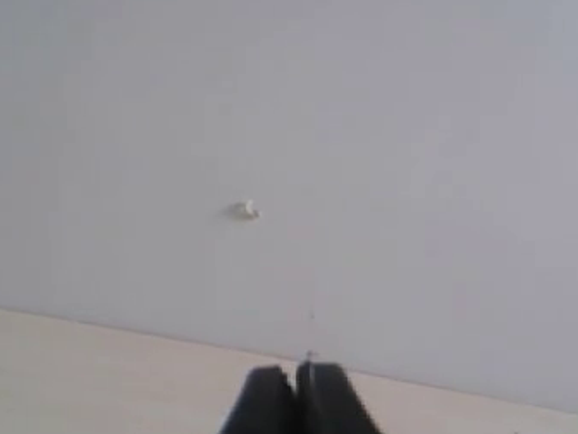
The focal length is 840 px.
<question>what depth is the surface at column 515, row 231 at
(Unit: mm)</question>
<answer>767 millimetres</answer>
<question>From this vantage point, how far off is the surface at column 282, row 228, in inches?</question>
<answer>28.6 inches</answer>
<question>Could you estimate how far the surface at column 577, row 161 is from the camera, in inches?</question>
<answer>29.7 inches</answer>
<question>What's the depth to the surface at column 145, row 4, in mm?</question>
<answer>641 millimetres</answer>
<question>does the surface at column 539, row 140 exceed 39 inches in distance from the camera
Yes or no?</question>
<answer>no</answer>
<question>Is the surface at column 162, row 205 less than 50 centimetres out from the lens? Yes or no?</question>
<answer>no</answer>
